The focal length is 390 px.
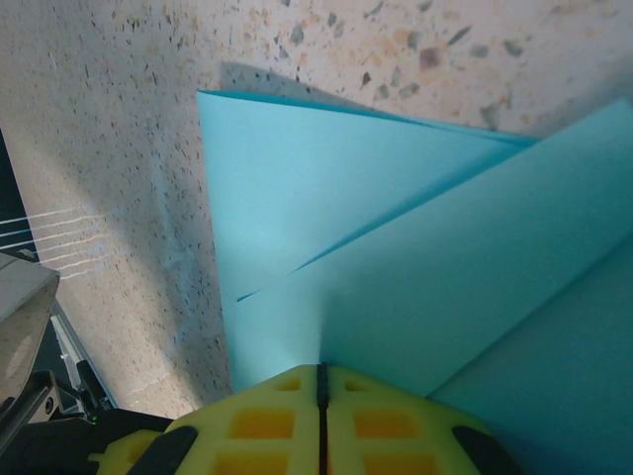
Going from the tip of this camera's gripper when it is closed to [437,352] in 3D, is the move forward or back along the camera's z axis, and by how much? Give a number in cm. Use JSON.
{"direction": "back", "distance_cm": 2.5}

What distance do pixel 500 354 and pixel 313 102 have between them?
0.055m

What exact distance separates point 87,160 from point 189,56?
0.139m

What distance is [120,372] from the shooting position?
0.308 metres

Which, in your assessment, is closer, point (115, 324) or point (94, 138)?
point (94, 138)

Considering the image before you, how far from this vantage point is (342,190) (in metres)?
0.074

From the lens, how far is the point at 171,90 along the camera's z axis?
0.378 ft

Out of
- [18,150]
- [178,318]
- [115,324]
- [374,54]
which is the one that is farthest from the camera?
[18,150]

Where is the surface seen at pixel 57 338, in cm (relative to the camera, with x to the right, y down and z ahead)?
(-42.4, 15.9, 62.5)

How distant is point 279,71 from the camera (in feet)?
0.258

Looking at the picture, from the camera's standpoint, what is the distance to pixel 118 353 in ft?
0.960

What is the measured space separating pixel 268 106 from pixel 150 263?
0.120 metres

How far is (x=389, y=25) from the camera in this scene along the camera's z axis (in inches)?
2.30

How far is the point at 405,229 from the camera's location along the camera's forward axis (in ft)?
0.216

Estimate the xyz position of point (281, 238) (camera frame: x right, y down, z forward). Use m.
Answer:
(-0.009, -0.001, 0.092)

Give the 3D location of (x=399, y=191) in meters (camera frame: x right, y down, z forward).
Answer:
(0.014, -0.008, 0.065)

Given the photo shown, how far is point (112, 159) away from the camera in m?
0.175

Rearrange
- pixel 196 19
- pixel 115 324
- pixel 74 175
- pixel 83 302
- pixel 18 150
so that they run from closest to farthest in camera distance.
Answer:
1. pixel 196 19
2. pixel 74 175
3. pixel 115 324
4. pixel 83 302
5. pixel 18 150

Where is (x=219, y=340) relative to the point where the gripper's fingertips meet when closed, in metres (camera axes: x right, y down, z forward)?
(-0.037, 0.001, 0.047)

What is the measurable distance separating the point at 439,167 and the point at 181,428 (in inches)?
2.30

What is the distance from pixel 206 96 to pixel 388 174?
0.057m

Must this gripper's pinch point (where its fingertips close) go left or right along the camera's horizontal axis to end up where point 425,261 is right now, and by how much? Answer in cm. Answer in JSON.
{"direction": "right", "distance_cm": 1.7}

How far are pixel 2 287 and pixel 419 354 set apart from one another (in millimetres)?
92

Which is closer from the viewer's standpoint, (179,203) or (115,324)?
(179,203)

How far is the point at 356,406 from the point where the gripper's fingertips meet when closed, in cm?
2.4

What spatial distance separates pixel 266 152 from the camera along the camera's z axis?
0.285 feet
